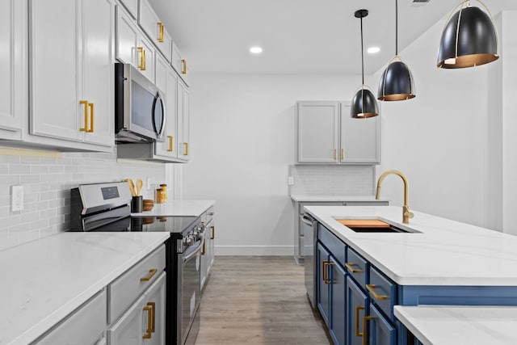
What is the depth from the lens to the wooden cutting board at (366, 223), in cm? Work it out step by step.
Edge pixels: (340, 223), (389, 223)
Real size across the line of sight ≈ 35.9 cm
Apparent size = 389 - 340 = 49 px
Focal length ≈ 350 px
Distance = focal length * real size / apparent size = 350 * 35.9 / 49 = 256.4 cm
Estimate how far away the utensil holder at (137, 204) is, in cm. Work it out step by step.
Edge pixels: (136, 195), (136, 212)
Real size across the line of sight ≈ 14.3 cm
Apparent size = 212 - 195 = 17 px
Distance = focal length * real size / apparent size = 350 * 14.3 / 17 = 294.4 cm
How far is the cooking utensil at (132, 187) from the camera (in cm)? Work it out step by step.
Edge pixels: (129, 178), (134, 196)
Real size across the line of sight ≈ 15.8 cm
Apparent size = sqrt((134 - 129)^2 + (196 - 178)^2) = 19 px
Distance = focal length * real size / apparent size = 350 * 15.8 / 19 = 291.1 cm
